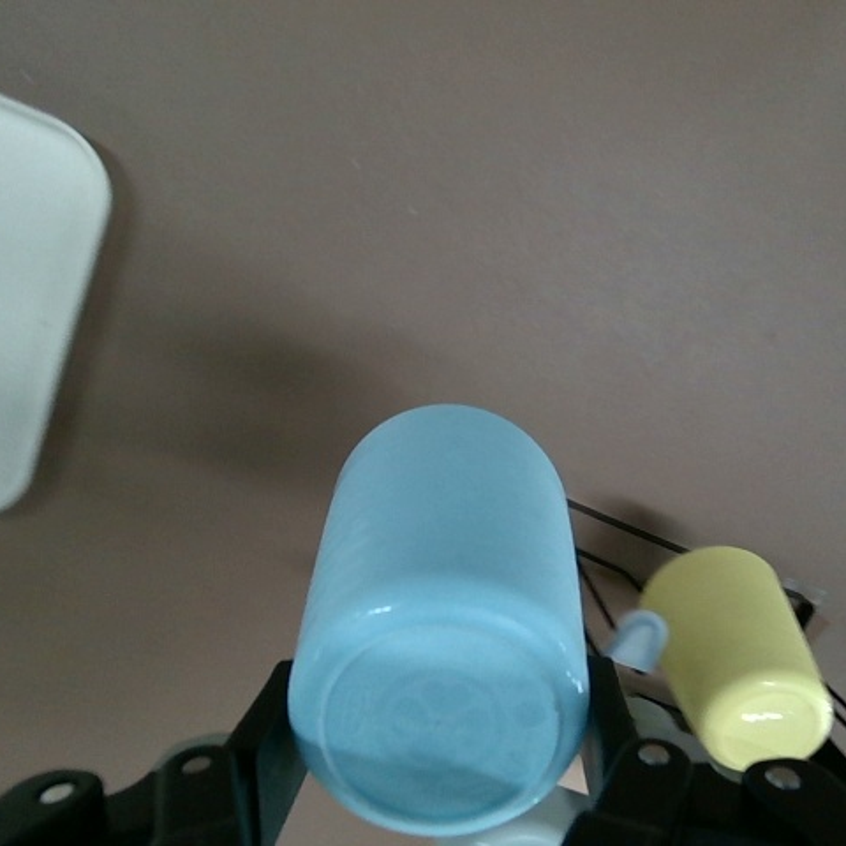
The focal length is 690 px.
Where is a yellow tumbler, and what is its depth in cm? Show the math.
Location: (737, 661)
Edges: (669, 685), (800, 633)
Apparent span = √((800 − 669)² + (685 − 633)²) = 141 px
Real span ≈ 6.5 cm
Depth = focal length × real span / apparent span = 690 × 6.5 / 141 = 31.8 cm
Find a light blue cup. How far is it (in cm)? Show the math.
Location: (439, 695)
Edges: (309, 594), (584, 649)
Apparent span = √((584 − 309)² + (649 − 594)²) = 280 px
Real span ≈ 5.6 cm
Depth = focal length × real span / apparent span = 690 × 5.6 / 280 = 13.8 cm
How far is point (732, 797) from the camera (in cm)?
10.8
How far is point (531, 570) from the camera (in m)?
0.138
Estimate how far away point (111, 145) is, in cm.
35.3
